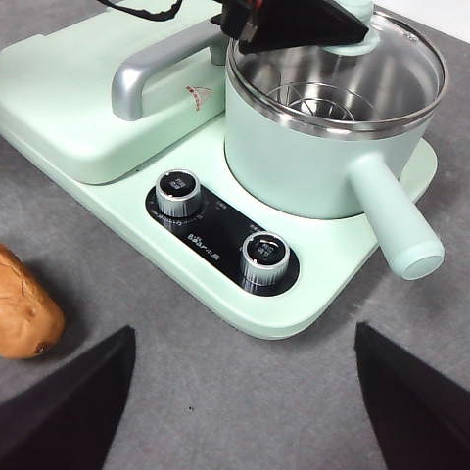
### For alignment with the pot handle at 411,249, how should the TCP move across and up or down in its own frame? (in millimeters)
right 94 mm, down 27 mm

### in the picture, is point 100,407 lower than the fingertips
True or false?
true

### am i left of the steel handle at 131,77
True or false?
false

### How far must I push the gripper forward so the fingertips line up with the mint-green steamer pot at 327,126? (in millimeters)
177 mm

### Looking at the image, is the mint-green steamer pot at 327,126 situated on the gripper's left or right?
right

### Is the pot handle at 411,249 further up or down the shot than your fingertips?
up

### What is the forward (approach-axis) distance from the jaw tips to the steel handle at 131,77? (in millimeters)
247 mm

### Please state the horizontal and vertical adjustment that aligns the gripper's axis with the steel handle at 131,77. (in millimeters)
left 85 mm, up 61 mm

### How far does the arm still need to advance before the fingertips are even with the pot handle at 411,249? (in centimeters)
12.6 cm

